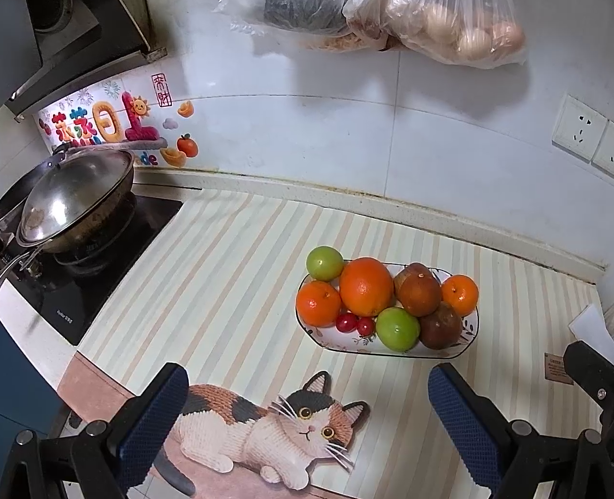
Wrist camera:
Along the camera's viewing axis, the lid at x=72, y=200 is 42 centimeters out.
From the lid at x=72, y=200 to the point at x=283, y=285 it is 43 centimeters.
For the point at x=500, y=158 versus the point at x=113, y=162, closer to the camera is the point at x=500, y=158.
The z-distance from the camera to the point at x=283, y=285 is 48 centimeters.
